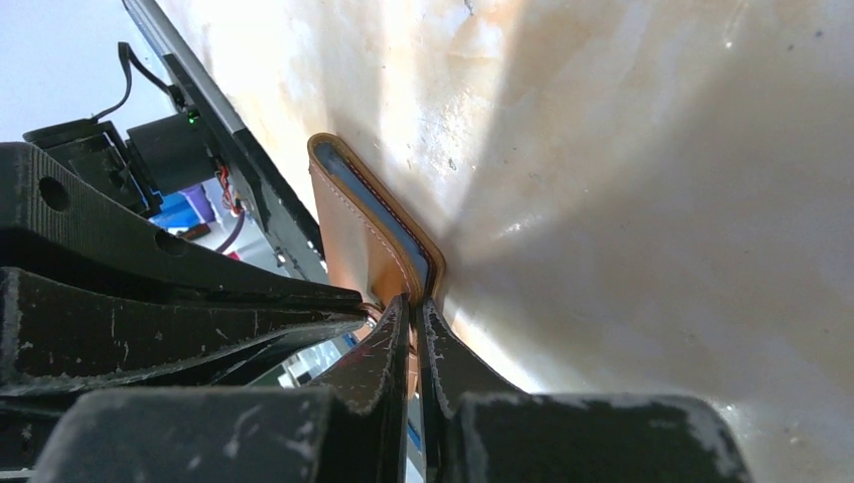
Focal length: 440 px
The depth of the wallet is 150mm.
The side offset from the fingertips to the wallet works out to 11mm left.
